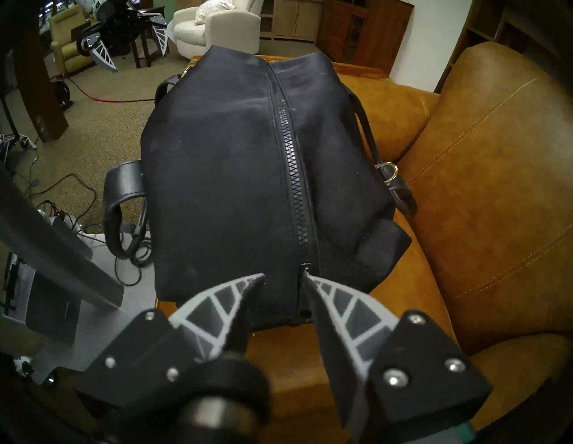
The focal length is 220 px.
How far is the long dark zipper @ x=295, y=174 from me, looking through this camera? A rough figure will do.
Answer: approximately 6 in
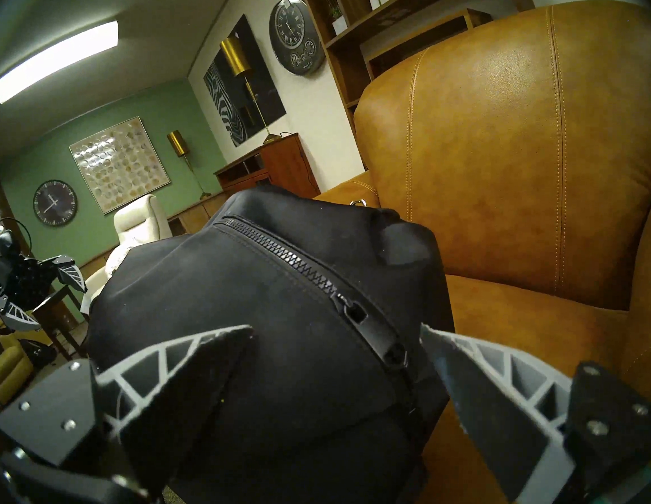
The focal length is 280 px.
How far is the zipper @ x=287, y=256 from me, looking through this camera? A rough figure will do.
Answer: approximately 6 in
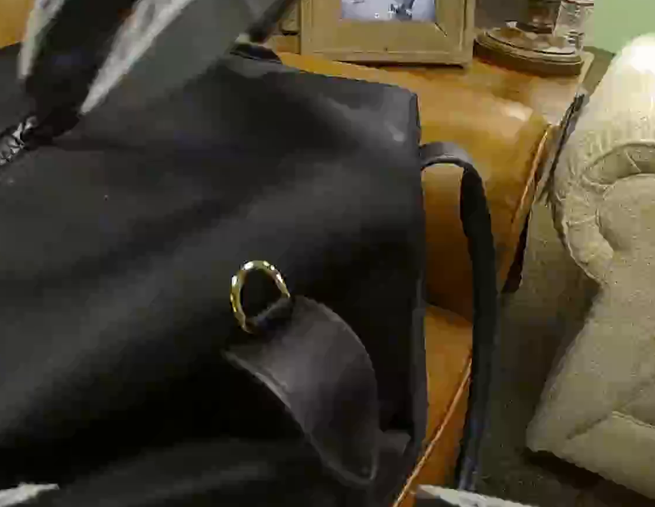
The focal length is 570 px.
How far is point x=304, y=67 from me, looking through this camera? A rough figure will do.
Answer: approximately 29 in
